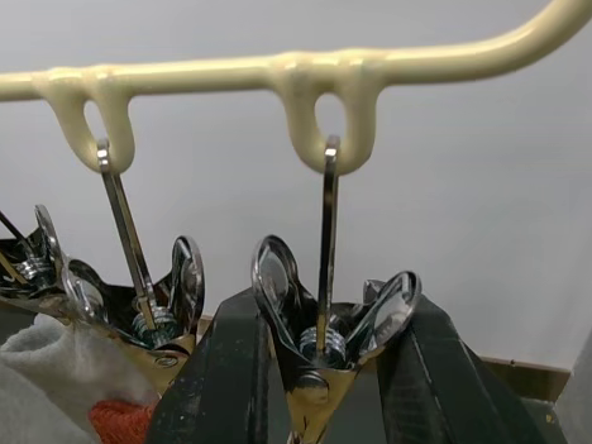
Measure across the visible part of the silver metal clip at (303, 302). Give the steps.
Real span ~ 2.6 cm
Edge pixels: (252, 269), (380, 352)
Span in pixels = sqrt((380 - 252)**2 + (352 - 269)**2) = 153 px
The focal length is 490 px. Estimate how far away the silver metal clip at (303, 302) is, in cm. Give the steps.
Depth = focal length * real span / span in pixels = 490 * 2.6 / 153 = 8.3 cm
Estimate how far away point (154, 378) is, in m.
0.112
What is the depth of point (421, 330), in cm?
7.6
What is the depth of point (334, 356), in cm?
8.6
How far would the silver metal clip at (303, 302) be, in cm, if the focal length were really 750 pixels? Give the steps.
Depth = focal length * real span / span in pixels = 750 * 2.6 / 153 = 12.7 cm
